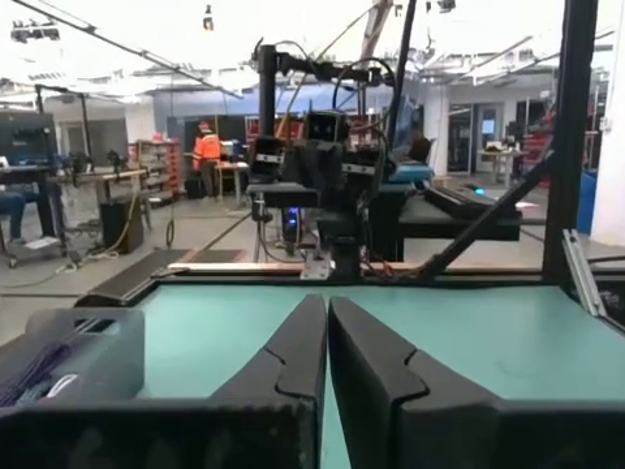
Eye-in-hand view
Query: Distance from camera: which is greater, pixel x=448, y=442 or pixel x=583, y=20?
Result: pixel x=583, y=20
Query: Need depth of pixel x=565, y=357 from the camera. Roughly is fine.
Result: about 54 cm
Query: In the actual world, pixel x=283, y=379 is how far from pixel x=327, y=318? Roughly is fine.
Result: about 3 cm
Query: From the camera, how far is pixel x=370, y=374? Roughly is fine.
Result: about 7 cm
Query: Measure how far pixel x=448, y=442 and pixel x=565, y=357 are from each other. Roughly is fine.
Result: about 60 cm
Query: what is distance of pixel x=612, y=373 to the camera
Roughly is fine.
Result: about 50 cm
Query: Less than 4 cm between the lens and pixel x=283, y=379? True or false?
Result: false
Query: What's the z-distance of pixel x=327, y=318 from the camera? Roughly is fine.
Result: about 9 cm
